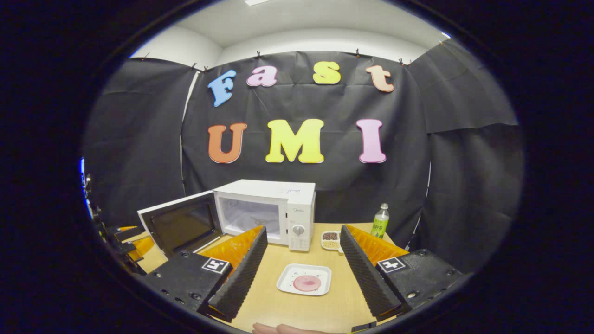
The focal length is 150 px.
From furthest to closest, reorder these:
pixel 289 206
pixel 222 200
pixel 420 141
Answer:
1. pixel 420 141
2. pixel 222 200
3. pixel 289 206

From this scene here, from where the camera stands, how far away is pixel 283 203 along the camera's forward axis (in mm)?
525

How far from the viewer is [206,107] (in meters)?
0.863

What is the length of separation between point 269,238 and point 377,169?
722mm

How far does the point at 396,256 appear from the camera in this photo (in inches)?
2.84

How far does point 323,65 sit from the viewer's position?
32.06 inches

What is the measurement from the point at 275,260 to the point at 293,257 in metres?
0.068

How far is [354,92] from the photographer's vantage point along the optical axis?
0.796 meters

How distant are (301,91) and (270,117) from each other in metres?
0.288

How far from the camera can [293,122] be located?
875mm

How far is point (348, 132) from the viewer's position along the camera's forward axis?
820mm

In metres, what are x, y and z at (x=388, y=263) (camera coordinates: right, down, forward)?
(0.055, 0.065, 0.060)

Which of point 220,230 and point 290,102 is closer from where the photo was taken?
point 220,230

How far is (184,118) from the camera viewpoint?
33.35 inches

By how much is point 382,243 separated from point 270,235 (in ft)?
1.886

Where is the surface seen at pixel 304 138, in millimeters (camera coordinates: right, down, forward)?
(37, -211, 866)
